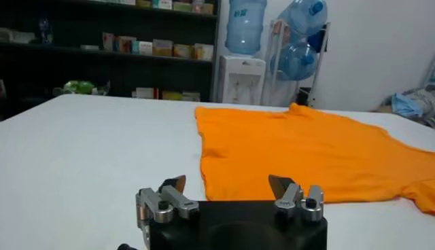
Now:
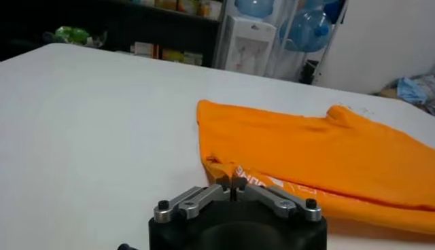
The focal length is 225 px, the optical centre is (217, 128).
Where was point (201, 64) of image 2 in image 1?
[199, 101]
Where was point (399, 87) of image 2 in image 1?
[394, 103]
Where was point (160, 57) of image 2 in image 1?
[159, 98]
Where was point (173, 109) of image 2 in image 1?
[172, 140]
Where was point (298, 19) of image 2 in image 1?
[284, 52]
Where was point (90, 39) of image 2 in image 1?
[95, 89]
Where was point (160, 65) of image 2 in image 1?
[159, 104]
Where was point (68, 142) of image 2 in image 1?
[77, 175]
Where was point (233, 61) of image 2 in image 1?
[229, 95]
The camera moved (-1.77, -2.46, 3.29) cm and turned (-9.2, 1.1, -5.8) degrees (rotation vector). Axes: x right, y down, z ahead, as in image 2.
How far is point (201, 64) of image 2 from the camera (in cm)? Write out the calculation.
Match in image 1: (199, 101)
Lens distortion: small
Without the rotation = (199, 101) rotated by (9.2, -1.1, 5.8) degrees = (199, 61)
Disparity in y = 61 - 64 = -3 px, too small to triangulate
Estimated depth ≈ 181.3 cm
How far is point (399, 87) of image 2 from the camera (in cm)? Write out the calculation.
Match in image 1: (394, 103)
Lens distortion: small
Without the rotation = (394, 103) rotated by (9.2, -1.1, 5.8) degrees = (395, 84)
Disparity in x = 395 - 399 = -4 px, too small to triangulate
Estimated depth ≈ 202.6 cm
